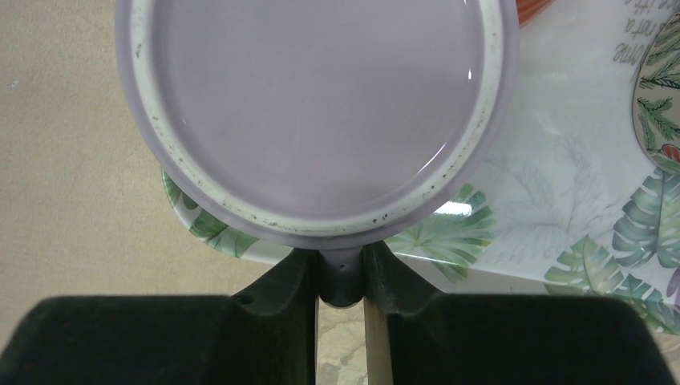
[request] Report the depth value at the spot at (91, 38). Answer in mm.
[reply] 165
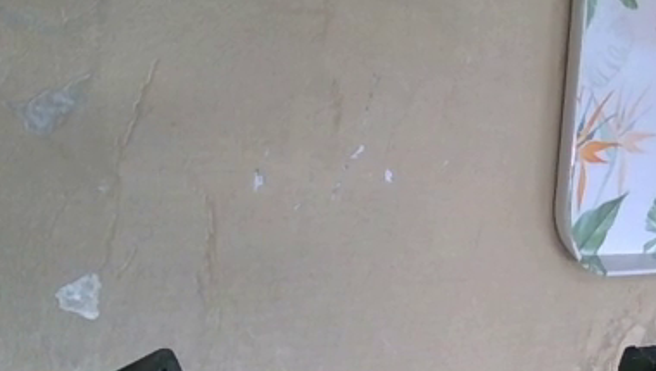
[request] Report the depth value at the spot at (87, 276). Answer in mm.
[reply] 297
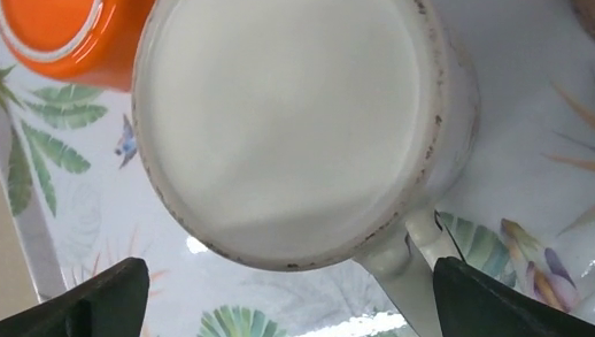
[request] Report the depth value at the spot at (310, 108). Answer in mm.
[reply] 137
